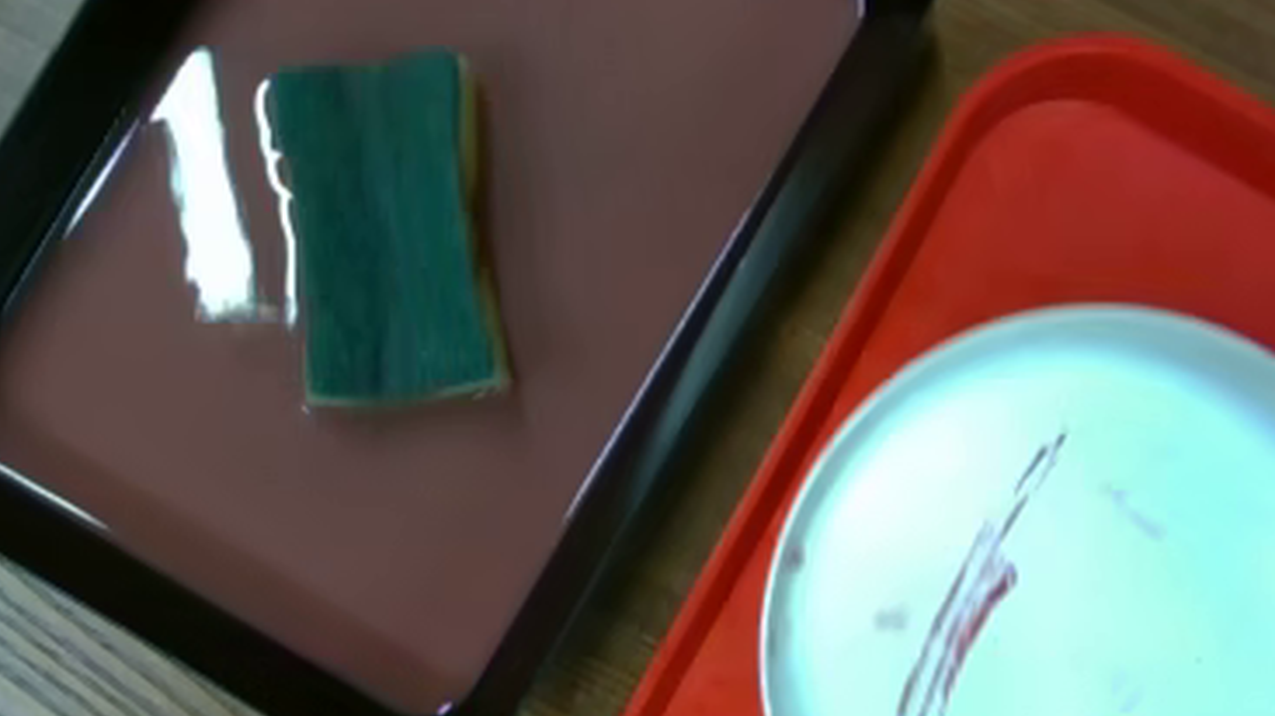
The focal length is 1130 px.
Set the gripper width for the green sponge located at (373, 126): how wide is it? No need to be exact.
5 cm
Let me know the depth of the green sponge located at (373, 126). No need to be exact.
29 cm
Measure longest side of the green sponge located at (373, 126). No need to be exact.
9 cm
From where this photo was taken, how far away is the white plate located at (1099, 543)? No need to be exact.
32 cm
